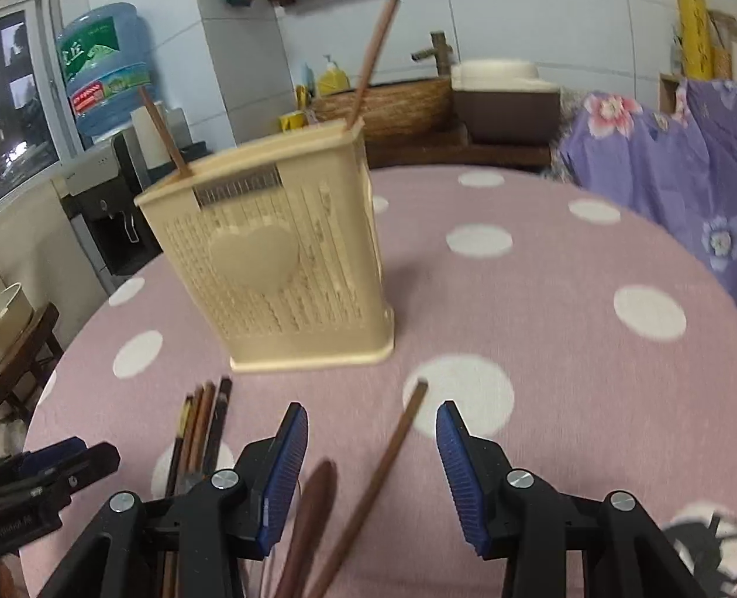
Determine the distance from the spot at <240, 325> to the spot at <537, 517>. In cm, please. 22 cm
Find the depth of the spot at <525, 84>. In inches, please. 22 in
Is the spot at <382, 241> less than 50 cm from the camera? yes
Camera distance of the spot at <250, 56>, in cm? 89 cm
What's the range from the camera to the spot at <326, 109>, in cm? 78 cm
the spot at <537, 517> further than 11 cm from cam no
